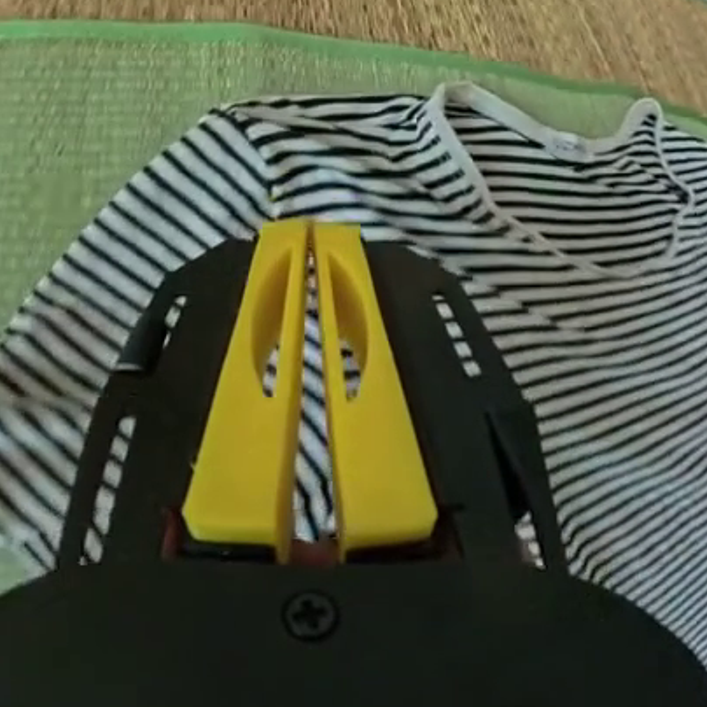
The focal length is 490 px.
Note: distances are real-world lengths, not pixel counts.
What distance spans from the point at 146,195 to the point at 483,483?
0.168 m

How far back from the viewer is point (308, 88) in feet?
0.705

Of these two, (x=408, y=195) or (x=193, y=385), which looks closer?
(x=193, y=385)

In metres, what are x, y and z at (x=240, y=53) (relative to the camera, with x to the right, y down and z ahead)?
(-0.054, -0.143, 0.202)

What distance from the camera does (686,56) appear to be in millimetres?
399

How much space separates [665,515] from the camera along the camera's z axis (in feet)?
0.894

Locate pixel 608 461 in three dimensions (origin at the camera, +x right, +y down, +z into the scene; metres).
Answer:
(0.141, 0.065, 0.257)

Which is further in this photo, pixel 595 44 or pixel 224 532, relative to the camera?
pixel 595 44

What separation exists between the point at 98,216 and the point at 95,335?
48 mm

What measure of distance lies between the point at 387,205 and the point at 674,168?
0.890ft

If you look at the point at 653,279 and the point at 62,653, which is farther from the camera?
the point at 653,279

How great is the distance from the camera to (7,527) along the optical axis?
149 mm

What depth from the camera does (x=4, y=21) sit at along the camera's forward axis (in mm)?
159

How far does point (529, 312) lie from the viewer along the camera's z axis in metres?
0.248

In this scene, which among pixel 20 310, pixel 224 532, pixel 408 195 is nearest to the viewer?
pixel 224 532

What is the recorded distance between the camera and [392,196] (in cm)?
21.9

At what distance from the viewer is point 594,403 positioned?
10.15 inches

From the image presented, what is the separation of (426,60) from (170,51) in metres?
0.144

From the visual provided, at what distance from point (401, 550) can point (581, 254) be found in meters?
0.251

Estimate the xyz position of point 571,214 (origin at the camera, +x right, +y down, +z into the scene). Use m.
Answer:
(0.132, -0.078, 0.272)

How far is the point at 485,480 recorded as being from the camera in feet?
0.242

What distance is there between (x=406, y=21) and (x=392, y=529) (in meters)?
0.283

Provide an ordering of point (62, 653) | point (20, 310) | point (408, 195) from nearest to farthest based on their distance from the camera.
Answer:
point (62, 653), point (20, 310), point (408, 195)
